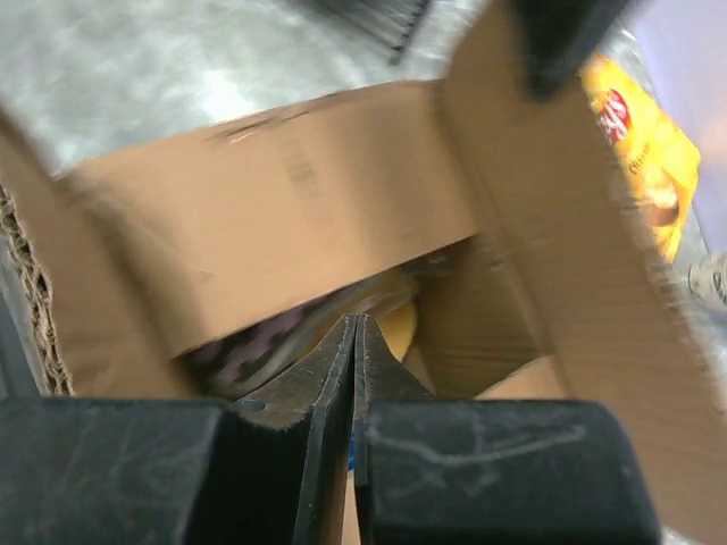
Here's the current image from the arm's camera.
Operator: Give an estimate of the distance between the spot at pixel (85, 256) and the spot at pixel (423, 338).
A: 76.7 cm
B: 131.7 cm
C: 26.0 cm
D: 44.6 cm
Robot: C
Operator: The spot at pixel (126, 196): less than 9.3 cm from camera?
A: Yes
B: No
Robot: B
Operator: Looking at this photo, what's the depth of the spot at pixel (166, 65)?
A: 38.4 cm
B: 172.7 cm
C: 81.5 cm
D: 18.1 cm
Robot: A
